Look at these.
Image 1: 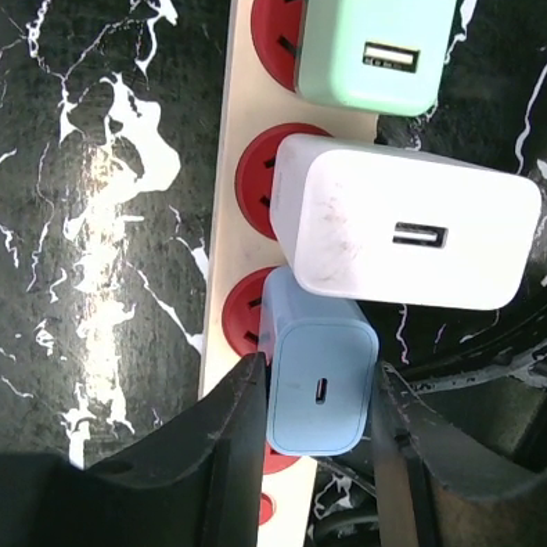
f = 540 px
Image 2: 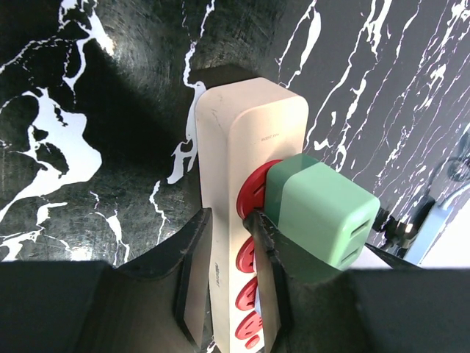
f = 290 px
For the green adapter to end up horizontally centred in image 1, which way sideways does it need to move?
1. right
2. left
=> 2
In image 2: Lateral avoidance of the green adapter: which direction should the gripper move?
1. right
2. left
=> 2
